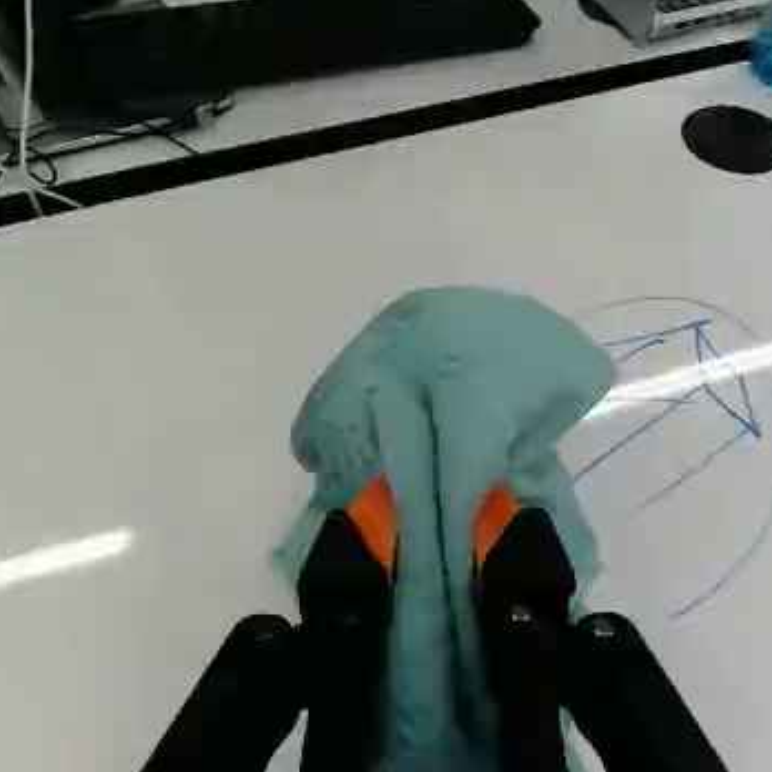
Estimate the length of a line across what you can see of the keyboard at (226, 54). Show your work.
Physical span ≈ 43.0 cm
Edges: (45, 75), (538, 18)
Span in the image = √((538 - 45)² + (75 - 18)²) = 496 px
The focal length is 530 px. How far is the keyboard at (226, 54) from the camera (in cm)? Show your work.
Depth = focal length × physical span / span in the image = 530 × 43.0 / 496 = 45.9 cm
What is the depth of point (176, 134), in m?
0.447
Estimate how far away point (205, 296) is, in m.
0.373
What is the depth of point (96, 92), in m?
0.436
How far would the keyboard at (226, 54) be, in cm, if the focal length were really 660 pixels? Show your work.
Depth = focal length × physical span / span in the image = 660 × 43.0 / 496 = 57.2 cm
